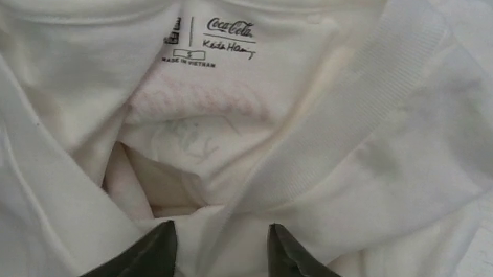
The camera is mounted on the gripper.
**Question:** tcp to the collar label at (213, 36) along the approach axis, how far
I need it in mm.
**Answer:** The collar label at (213, 36): 50 millimetres.

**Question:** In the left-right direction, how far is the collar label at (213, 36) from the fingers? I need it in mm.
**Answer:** 3 millimetres to the left, roughly.

